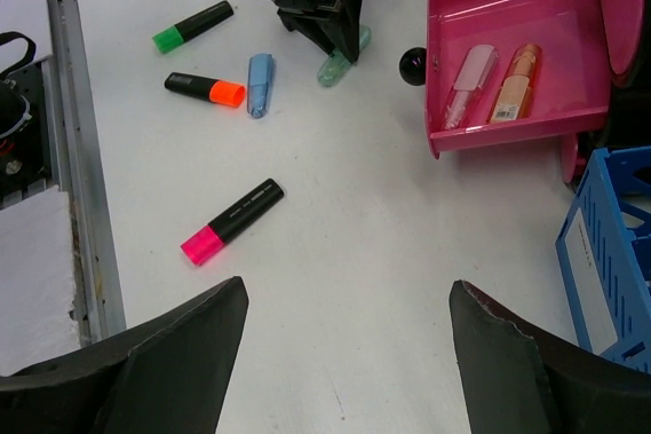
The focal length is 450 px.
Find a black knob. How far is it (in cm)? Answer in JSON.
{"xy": [413, 63], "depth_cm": 36.4}
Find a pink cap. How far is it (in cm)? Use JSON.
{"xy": [201, 246], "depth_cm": 40.2}
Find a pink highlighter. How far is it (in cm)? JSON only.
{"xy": [482, 57], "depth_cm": 36.1}
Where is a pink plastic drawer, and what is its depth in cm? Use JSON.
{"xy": [515, 5], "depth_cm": 38.2}
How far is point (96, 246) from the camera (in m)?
0.46
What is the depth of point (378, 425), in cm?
32.5
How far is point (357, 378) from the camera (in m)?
0.34
